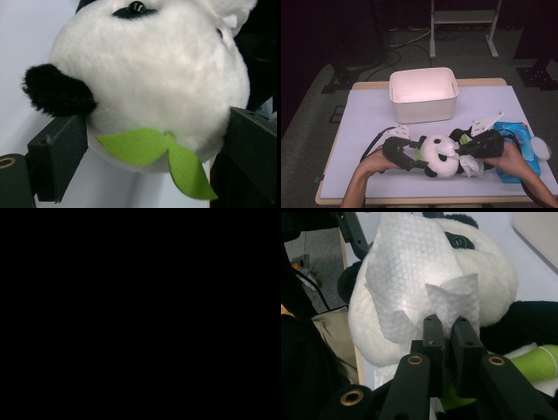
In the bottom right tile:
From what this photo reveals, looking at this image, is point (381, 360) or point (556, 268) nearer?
point (381, 360)

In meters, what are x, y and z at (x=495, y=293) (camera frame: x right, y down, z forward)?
(0.059, -0.017, 0.142)

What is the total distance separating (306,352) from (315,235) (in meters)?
1.491

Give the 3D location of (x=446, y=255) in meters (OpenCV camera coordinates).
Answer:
(0.017, -0.038, 0.118)

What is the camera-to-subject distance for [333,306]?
3.715ft

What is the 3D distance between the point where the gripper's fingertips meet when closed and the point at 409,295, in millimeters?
26

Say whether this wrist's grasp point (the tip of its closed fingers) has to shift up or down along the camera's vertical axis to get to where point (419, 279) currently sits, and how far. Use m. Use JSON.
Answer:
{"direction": "up", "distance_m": 0.029}

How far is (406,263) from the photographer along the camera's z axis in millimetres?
119

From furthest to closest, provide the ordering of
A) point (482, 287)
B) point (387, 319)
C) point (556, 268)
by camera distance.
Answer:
point (556, 268) → point (482, 287) → point (387, 319)

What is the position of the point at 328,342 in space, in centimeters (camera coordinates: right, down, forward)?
(-17.1, 5.0, 35.8)

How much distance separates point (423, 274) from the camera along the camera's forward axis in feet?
0.374

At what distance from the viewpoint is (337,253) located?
134.6 centimetres

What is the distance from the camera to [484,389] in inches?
2.62

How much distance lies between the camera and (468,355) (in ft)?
0.239

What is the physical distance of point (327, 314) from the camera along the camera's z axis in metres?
0.398

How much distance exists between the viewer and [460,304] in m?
0.095

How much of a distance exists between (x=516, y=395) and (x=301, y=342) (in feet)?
1.168

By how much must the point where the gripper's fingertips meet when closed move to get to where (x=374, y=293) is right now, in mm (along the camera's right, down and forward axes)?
(-39, -21, 3)

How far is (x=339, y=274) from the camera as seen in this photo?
1251 mm

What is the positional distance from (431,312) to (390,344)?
32 millimetres

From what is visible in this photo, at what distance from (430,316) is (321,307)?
1.172 meters

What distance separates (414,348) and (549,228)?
10.56 inches

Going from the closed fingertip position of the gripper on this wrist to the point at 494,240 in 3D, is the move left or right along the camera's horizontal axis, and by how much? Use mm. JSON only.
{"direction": "right", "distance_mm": 113}

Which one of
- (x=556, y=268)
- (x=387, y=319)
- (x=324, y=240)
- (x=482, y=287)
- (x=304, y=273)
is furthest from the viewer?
(x=324, y=240)

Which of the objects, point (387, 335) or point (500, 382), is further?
point (387, 335)

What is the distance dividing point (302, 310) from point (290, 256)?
3.725 ft
